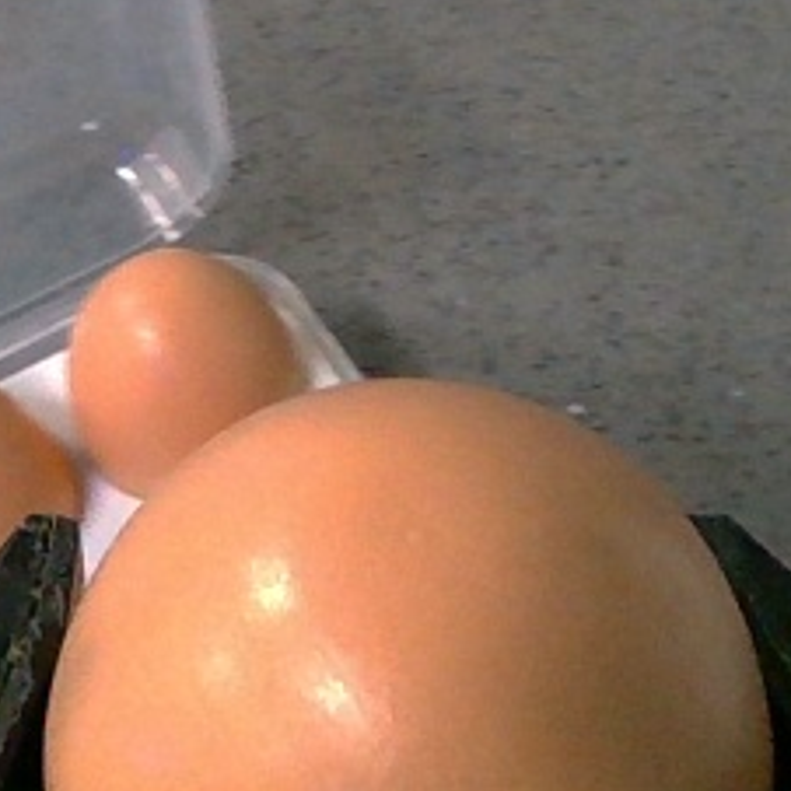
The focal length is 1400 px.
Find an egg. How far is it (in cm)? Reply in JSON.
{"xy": [407, 722], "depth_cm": 6.9}
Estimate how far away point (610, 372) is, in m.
0.283
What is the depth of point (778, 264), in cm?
29.4
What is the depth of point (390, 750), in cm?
6.9
